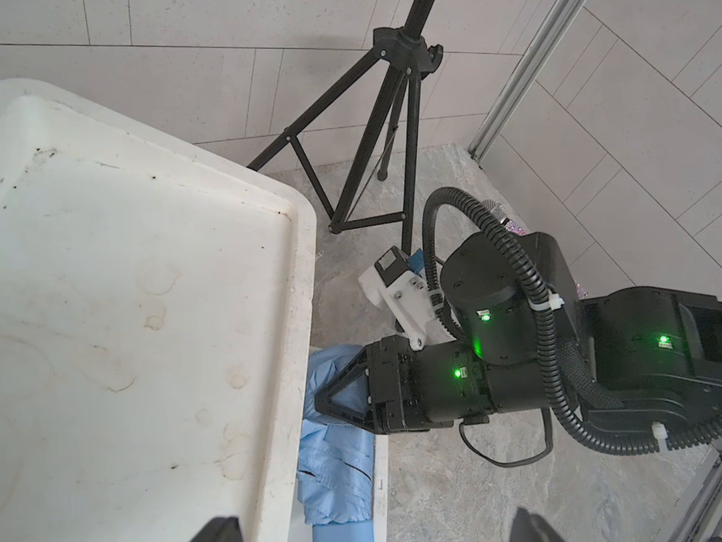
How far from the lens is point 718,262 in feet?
2.186

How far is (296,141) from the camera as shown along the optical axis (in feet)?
1.794

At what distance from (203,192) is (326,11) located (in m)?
0.360

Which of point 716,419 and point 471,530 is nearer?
point 716,419

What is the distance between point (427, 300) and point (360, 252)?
0.315m

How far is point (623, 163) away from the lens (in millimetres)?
743

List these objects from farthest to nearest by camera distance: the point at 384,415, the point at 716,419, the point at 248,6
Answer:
1. the point at 248,6
2. the point at 384,415
3. the point at 716,419

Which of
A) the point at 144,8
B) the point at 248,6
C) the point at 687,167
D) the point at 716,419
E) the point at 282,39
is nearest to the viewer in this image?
the point at 716,419

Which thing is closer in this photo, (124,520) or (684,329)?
(124,520)

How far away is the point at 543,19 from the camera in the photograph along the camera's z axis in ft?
2.527

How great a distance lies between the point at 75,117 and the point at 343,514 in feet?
1.058

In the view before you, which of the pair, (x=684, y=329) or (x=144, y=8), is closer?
(x=684, y=329)

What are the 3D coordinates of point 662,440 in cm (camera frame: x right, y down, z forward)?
(16.2, 8.5, 22.0)

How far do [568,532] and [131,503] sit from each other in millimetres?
522

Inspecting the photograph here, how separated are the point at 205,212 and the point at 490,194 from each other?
689 millimetres

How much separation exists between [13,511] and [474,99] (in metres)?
0.860

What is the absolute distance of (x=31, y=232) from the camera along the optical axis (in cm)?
23.7

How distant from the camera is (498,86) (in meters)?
0.851

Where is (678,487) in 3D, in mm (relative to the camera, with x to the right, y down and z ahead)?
(475, 302, 609)

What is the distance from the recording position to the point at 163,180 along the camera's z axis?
0.285 metres

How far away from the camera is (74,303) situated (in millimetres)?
222

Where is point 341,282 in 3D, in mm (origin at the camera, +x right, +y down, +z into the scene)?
(-25, 17, 602)

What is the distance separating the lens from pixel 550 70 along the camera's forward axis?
80.5cm
